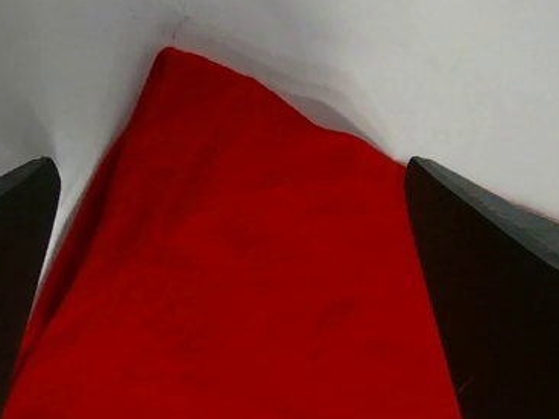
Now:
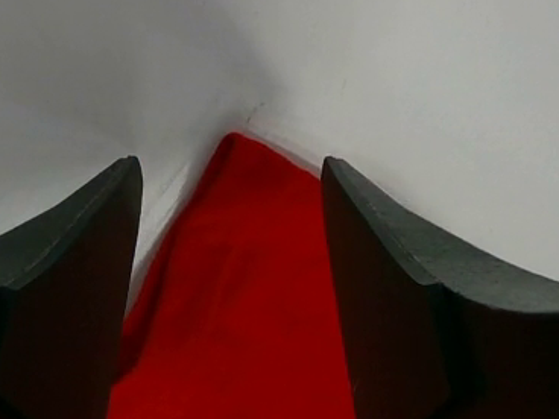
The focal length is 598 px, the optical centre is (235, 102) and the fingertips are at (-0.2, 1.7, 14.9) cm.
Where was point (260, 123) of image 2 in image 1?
[192, 37]
